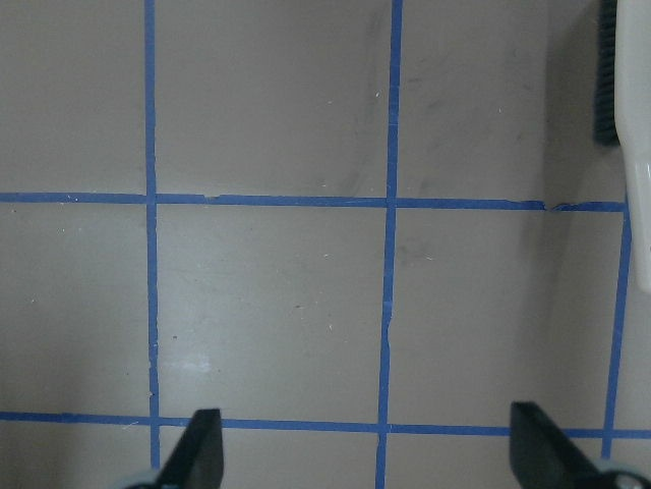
Distance from the point at (24, 321) to the point at (247, 354)? In centimetres, please.
24.0 cm

Estimate how far from the lens the point at (484, 154) is. In centimetres, please.
46.9 cm

How far away from the viewer does the point at (90, 144) sit? In centimetres, please.
47.8 cm

How long would a straight line from the point at (90, 144) to the point at (606, 296) be? In centimetres, please.
54.8 cm

Where along the depth axis is the point at (625, 451), counting from the camera? In centimetres, please.
49.7 cm

Report the depth value at the point at (247, 354). In centimetres, please.
49.7 cm

How far off is the point at (606, 296) from whoever took this picture? In centimetres, please.
48.1 cm

Estimate how far from the lens the point at (569, 284) is. In centimetres, please.
48.0 cm

